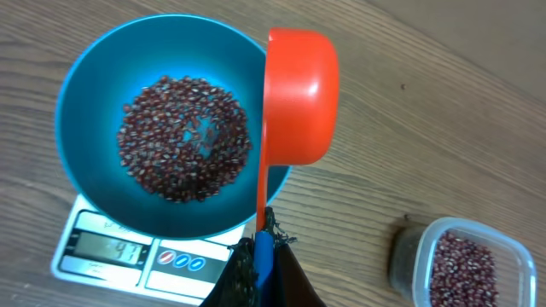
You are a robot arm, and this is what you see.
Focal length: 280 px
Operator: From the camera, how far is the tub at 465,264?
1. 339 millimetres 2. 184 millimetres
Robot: 1. 339 millimetres
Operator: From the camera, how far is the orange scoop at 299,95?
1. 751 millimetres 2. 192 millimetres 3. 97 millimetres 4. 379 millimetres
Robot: 3. 97 millimetres
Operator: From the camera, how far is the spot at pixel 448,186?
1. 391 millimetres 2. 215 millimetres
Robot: 1. 391 millimetres
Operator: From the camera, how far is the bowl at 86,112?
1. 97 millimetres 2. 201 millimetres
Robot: 2. 201 millimetres
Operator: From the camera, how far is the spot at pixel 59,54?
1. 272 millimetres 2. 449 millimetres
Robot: 1. 272 millimetres
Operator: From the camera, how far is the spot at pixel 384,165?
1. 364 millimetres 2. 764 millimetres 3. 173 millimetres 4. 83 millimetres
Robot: 1. 364 millimetres
